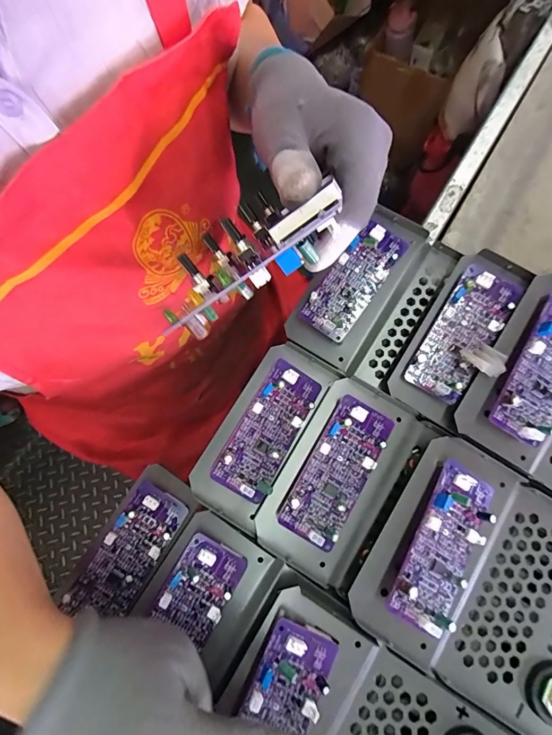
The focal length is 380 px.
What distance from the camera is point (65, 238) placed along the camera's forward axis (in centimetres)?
22.1

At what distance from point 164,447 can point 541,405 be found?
0.436 metres

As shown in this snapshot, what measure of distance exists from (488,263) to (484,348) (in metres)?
0.083

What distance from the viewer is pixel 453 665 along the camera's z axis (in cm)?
27.5

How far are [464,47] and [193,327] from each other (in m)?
1.380

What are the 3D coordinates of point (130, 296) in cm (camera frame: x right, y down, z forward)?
(-10.2, -5.0, 26.5)

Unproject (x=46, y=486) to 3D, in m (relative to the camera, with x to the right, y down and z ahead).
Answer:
(-0.235, 0.121, 0.386)

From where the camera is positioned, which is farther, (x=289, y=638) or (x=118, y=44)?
(x=289, y=638)

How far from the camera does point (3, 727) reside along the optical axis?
9.10 inches

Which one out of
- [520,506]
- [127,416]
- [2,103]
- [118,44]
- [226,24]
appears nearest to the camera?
[2,103]

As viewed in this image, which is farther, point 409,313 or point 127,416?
point 127,416

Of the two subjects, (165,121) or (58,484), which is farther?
(58,484)

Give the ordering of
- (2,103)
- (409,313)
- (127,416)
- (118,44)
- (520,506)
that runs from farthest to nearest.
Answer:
(127,416)
(409,313)
(520,506)
(118,44)
(2,103)

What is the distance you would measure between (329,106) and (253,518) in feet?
0.938

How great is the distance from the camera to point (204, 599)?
28.0 cm

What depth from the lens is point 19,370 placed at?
25.4 centimetres

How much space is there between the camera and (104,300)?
0.256 meters

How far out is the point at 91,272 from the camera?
0.240 metres

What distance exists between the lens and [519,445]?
0.300 meters

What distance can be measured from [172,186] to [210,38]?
0.307 ft

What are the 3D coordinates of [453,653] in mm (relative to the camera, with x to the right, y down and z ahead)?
(130, 209, 276)

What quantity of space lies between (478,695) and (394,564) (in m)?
0.106

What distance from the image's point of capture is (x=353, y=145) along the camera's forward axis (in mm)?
194
